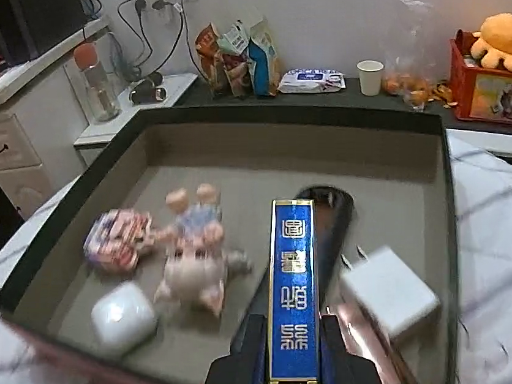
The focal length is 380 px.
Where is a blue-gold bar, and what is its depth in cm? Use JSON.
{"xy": [291, 326], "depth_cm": 10.6}
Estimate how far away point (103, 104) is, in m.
1.034
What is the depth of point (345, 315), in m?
0.179
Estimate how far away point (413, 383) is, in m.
0.158
